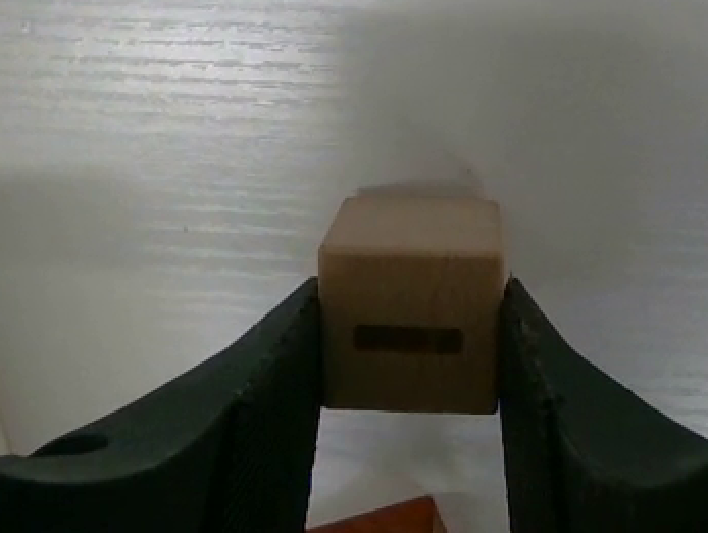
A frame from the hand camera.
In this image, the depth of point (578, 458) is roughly 2.7 inches.
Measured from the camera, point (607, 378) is 3.8 inches away.
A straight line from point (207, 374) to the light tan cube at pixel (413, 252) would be 1.6 inches long.
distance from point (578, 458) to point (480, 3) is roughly 3.9 inches
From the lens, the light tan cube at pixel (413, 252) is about 5.1 inches away.
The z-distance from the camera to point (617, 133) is 5.9 inches.
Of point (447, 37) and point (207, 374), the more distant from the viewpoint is point (447, 37).
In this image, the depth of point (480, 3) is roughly 5.7 inches.
